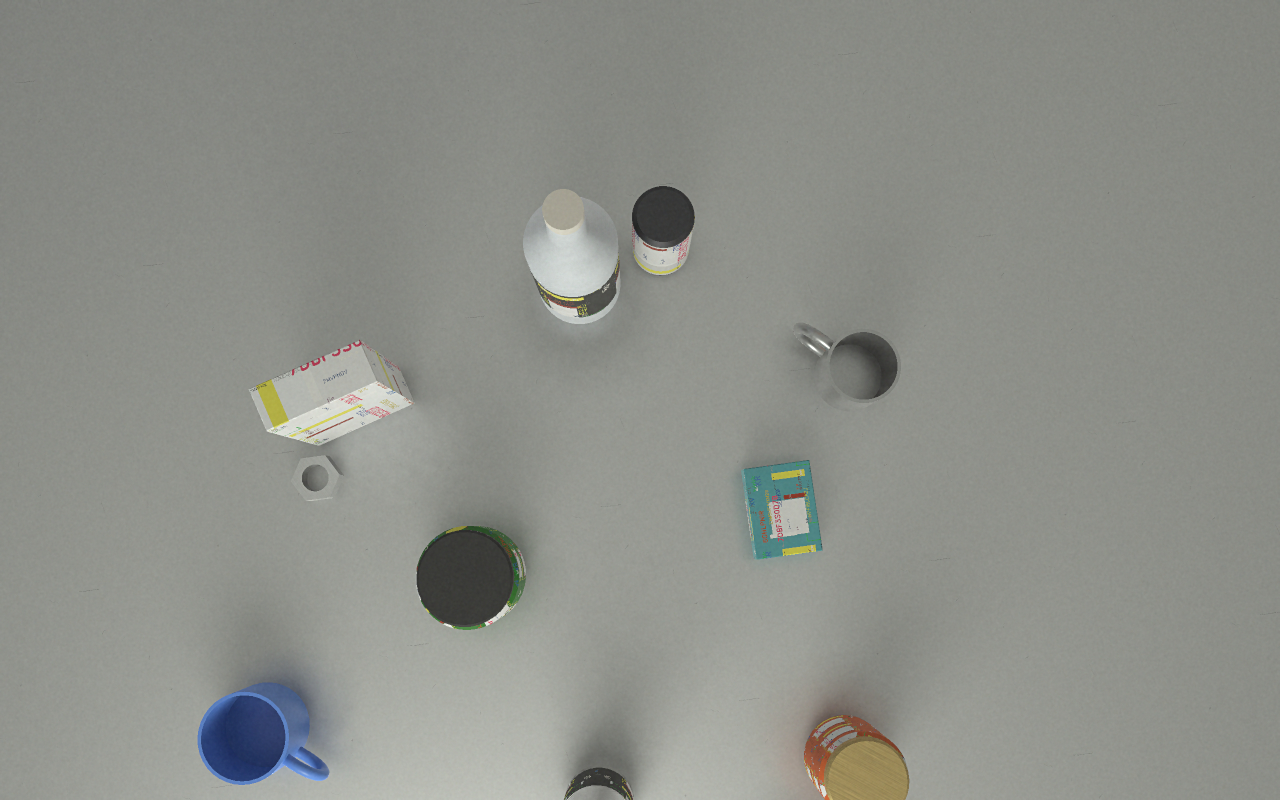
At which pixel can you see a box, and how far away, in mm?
[781,510], 1250 mm

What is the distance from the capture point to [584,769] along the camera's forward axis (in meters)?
1.255

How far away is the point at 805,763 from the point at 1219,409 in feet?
1.648

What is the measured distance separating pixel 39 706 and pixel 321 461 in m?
0.338

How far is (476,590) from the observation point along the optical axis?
117.5 centimetres

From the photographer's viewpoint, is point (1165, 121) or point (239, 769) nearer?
point (239, 769)

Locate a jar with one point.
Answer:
(855, 761)

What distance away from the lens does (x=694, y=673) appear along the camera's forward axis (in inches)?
50.00

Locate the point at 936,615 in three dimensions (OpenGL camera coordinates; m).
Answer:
(0.270, -0.196, -1.276)

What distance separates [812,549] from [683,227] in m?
0.310

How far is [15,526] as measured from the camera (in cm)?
128.1

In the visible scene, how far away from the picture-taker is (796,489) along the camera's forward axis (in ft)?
4.106

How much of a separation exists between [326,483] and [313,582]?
3.57 inches

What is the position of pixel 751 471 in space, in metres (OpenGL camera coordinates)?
(0.100, -0.064, -1.253)

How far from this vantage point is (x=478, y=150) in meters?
1.315

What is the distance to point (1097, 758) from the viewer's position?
126.4cm

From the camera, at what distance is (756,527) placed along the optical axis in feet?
4.096

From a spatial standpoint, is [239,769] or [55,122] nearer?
[239,769]

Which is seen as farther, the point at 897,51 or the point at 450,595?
the point at 897,51
